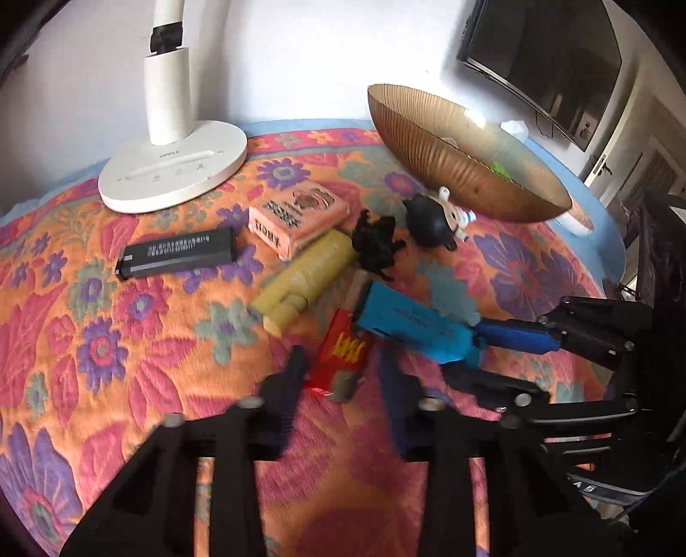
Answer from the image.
Operator: What's the depth of the spot at <541, 258> in this frame? Use a full sentence.
Robot: The range from the camera to the spot at <541, 258> is 9.0 inches.
Operator: What's the depth of the spot at <235, 139> in this frame? Use a full sentence.
Robot: The range from the camera to the spot at <235, 139> is 8.4 inches.
Operator: What's the depth of the spot at <268, 358> in this frame? Use a full sentence.
Robot: The range from the camera to the spot at <268, 358> is 4.8 inches.
Operator: What's the depth of the spot at <409, 447> in this frame? Use a full sentence.
Robot: The range from the camera to the spot at <409, 447> is 2.5 inches.
Operator: What's the depth of the spot at <329, 280> in this frame? Use a full sentence.
Robot: The range from the camera to the spot at <329, 280> is 5.8 inches.
Operator: What's the depth of the spot at <546, 274> in this frame? Use a full sentence.
Robot: The range from the camera to the spot at <546, 274> is 8.4 inches.
Operator: Work out how far the spot at <409, 447> is from the spot at <546, 274>. Reply in plain English.
Robot: Straight-line distance, the spot at <409, 447> to the spot at <546, 274>: 10.0 inches.
